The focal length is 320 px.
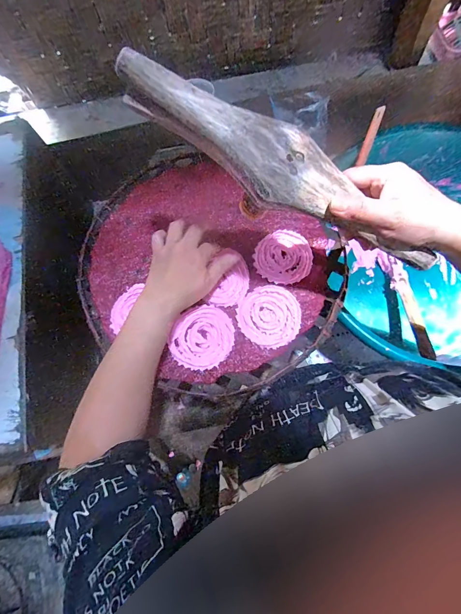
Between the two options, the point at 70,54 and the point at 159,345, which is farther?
the point at 70,54

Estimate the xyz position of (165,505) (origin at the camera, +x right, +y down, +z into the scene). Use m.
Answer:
(-0.051, 0.159, 0.256)

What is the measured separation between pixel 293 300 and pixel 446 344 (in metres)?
0.37

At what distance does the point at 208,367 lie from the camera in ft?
1.37

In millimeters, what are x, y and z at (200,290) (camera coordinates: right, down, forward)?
(-37, -20, 401)

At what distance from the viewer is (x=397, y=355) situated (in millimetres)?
444

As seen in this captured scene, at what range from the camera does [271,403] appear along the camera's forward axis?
353 millimetres

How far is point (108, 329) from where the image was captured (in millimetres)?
442

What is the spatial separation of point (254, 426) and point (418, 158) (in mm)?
603

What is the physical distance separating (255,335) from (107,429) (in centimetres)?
20.8

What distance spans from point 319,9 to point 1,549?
4.434 feet

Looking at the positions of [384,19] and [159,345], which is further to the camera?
[384,19]

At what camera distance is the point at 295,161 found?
273 mm

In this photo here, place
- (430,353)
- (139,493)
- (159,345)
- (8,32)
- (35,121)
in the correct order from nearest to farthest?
1. (139,493)
2. (159,345)
3. (430,353)
4. (8,32)
5. (35,121)

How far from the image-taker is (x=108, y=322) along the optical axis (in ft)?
1.46

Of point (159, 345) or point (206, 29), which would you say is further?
point (206, 29)

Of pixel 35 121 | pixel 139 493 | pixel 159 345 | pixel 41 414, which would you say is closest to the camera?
pixel 139 493

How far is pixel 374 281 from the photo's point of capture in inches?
25.63

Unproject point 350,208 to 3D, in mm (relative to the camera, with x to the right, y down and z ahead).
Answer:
(100, -83, 269)

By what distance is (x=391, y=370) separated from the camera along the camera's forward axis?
1.109 feet

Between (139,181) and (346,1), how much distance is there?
0.53 m

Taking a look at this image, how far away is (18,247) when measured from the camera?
46.3 centimetres

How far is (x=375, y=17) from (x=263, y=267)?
0.58 meters
